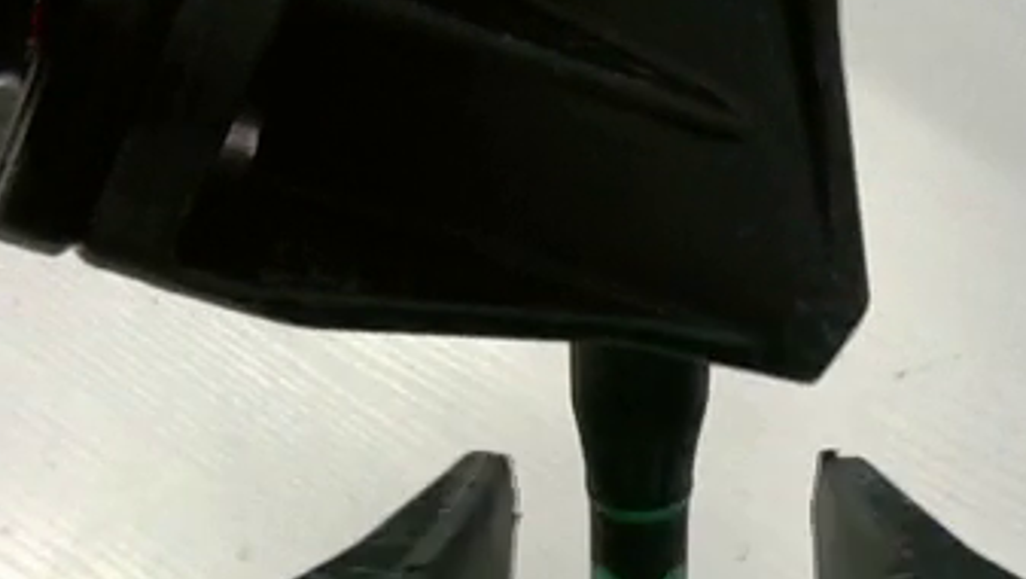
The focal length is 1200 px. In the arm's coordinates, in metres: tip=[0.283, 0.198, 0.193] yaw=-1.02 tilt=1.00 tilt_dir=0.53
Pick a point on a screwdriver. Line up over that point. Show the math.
Screwdriver: pixel (640, 400)
Where the gripper would land: (659, 479)
Error right in the image ≈ -0.003 m
Error up in the image ≈ 0.009 m
Image right, in the arm's axes = (cos(yaw), sin(yaw)) = (cos(-1.02), sin(-1.02)) = (0.523, -0.852)
Image up, in the arm's axes = (-sin(yaw), cos(yaw)) = (0.852, 0.523)
Move = error right × image right + error up × image up = -0.003 × (0.523, -0.852) + 0.009 × (0.852, 0.523) = (0.006, 0.007) m
Target = tip + move = (0.283, 0.198) + (0.006, 0.007) = (0.289, 0.205) m
Distance to move = √(0.006² + 0.007²) = 0.009 m
Lined up already (within 0.02 m)? 0.009 < 0.02, so yes
